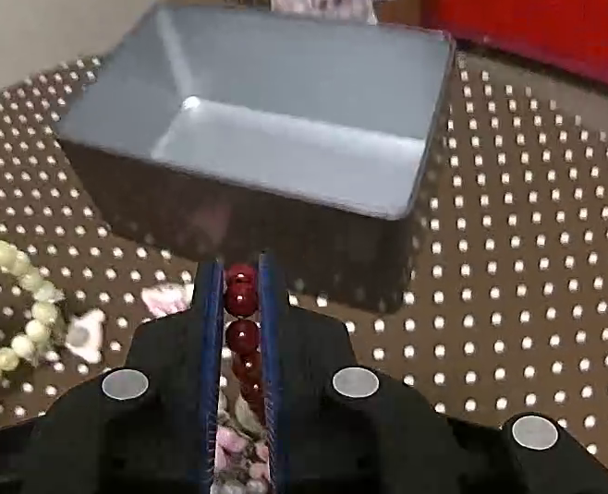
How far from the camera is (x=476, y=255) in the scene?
9.44 inches

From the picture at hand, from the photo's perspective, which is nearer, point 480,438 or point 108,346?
point 480,438

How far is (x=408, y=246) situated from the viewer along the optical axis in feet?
0.64

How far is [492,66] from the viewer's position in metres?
1.30

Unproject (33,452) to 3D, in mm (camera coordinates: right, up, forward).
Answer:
(-32, -27, 63)

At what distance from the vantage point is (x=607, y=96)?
1219 millimetres

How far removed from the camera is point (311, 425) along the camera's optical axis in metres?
0.08

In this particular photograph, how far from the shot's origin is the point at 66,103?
12.57 inches

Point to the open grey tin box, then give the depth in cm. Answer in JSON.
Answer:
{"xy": [274, 114], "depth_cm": 29.0}

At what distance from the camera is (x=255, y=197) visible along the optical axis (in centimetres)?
18.7

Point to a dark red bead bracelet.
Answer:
(240, 318)

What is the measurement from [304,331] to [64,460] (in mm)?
46

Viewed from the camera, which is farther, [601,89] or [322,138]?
[601,89]

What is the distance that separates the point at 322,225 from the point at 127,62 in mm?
125

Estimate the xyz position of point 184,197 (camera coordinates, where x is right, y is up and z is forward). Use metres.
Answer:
(-0.043, 0.018, 0.204)

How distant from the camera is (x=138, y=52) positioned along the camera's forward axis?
0.24 m

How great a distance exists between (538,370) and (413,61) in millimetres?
137

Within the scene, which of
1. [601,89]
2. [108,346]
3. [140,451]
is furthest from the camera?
[601,89]

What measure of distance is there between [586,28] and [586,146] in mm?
1026
